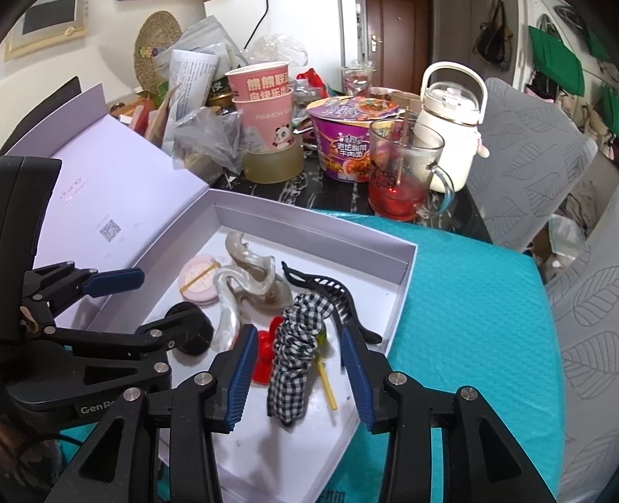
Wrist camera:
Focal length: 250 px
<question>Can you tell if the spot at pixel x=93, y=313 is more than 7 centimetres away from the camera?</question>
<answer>yes</answer>
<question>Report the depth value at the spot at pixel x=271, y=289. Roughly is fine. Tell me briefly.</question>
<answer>From the lens, the spot at pixel x=271, y=289 is about 19 centimetres away.</answer>
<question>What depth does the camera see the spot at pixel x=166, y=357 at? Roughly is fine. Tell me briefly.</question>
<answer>Along the camera's viewing axis, the spot at pixel x=166, y=357 is 10 centimetres out.</answer>
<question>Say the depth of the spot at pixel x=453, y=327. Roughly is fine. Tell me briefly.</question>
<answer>From where the picture was taken, the spot at pixel x=453, y=327 is about 19 centimetres away.</answer>
